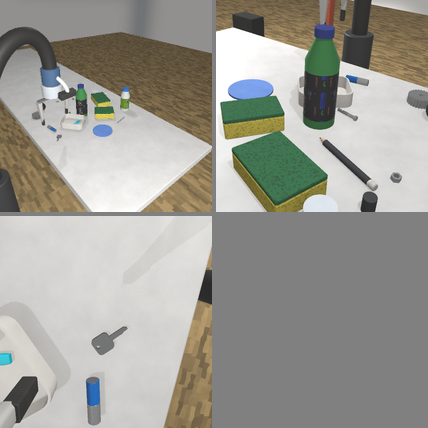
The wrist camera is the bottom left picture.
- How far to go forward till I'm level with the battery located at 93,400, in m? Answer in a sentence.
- Along the gripper's pointing direction, the battery located at 93,400 lies ahead of the fingertips by 0.089 m.
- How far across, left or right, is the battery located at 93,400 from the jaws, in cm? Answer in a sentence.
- With respect to the gripper tips, the lateral displacement of the battery located at 93,400 is 2.8 cm left.
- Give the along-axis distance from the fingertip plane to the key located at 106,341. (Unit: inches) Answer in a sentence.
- The gripper's remaining advance to be level with the key located at 106,341 is 4.0 in.
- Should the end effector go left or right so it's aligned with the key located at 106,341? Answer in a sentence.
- Relative to the gripper, the key located at 106,341 is on the left.
